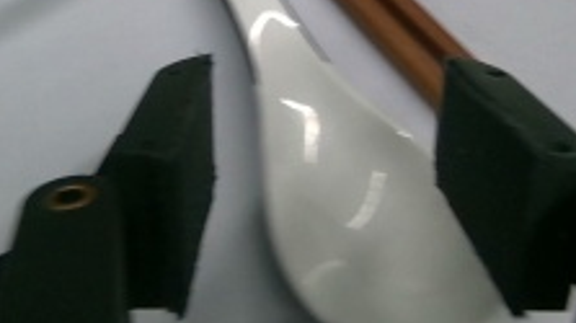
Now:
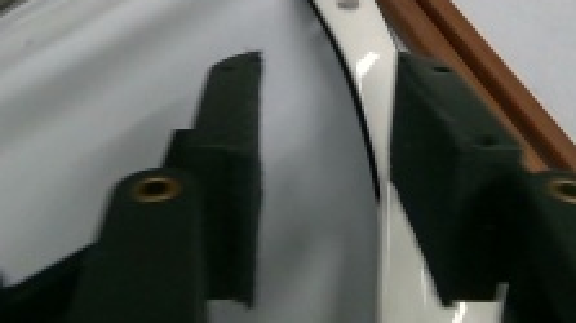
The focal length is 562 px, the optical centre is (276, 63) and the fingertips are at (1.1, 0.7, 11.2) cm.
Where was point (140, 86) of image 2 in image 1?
[84, 15]
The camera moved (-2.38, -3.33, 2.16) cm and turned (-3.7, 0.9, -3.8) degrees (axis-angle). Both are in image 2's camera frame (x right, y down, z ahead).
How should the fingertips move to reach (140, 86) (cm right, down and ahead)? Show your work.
Same point in image 1: (84, 15)
Lens distortion: small
Without the rotation = (84, 15) rotated by (3.7, -0.9, 3.8) degrees = (77, -35)
Parallax in y = -35 - 86 = -121 px
Pixels from centre = -35 - 63 = -98 px
Depth = (focal length * move down - pixels from centre * move ahead) / parallax = (562 * (-3.33) - (-98) * 2.16) / (-121) = (-1871.46 - (-211.68)) / (-121) = -1659.78 / (-121) = 13.7 cm
Right of the camera = (x - centre x) * depth / focal length = (140 - 276) * 13.7 / 562 = -3.3 cm
Down from the camera = (y - centre y) * depth / focal length = (86 - 63) * 13.7 / 562 = 0.6 cm
From the fingertips = (right, down, depth) - fingertips = (-3.3, 0.6, 13.7) - (1.1, 0.7, 11.2) = (-4.4, -0.1, 2.5) cm
Between the fingers? no
